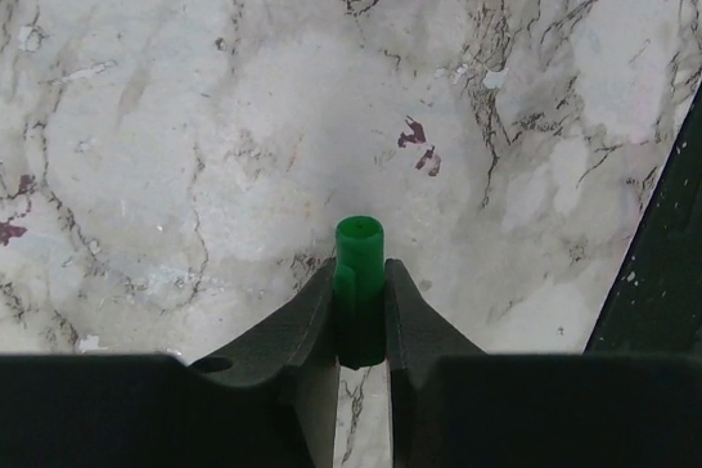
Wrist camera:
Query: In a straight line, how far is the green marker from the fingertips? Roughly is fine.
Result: 0.04 m.
